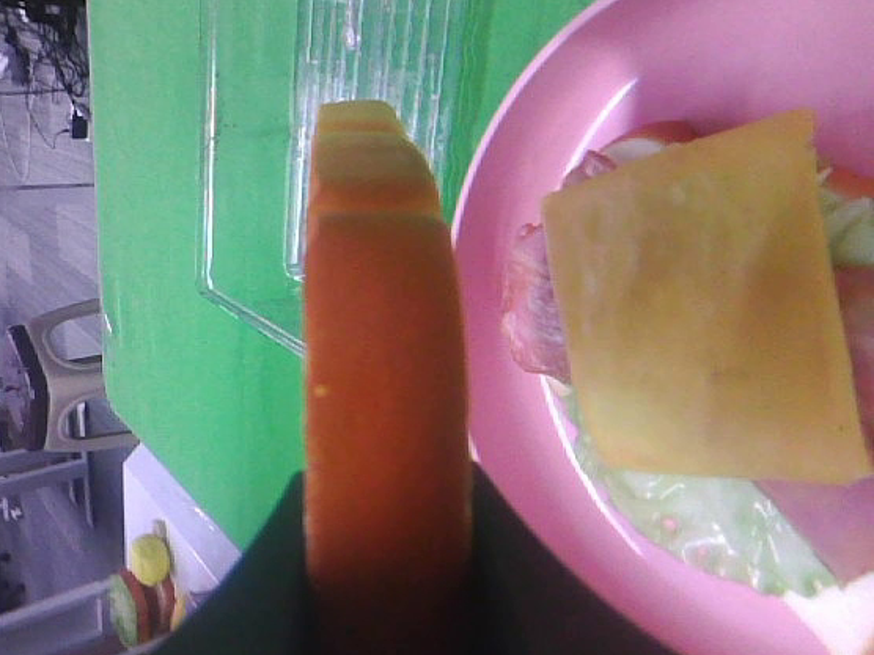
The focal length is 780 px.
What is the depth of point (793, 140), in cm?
17.0
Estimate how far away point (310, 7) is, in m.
0.386
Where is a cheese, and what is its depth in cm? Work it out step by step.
Position in the image: (690, 263)
Edges: (673, 147), (728, 475)
Apparent size = sqrt((728 - 673)^2 + (475 - 147)^2) = 333 px
Physical size ≈ 8.0 cm
Distance from the camera = focal length * physical size / apparent size = 780 * 8.0 / 333 = 18.7 cm
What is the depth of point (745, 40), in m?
0.215
